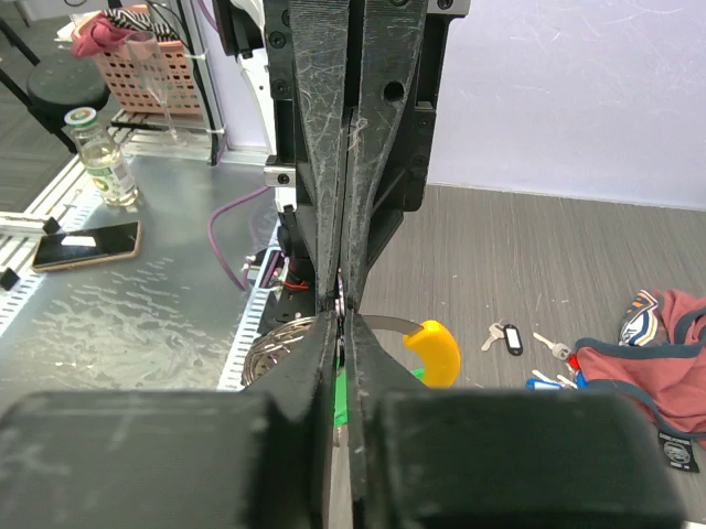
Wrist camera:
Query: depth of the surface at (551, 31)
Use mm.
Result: 648
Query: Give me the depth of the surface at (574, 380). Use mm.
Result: 564
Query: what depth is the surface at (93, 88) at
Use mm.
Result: 1366
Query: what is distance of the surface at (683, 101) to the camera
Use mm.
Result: 694
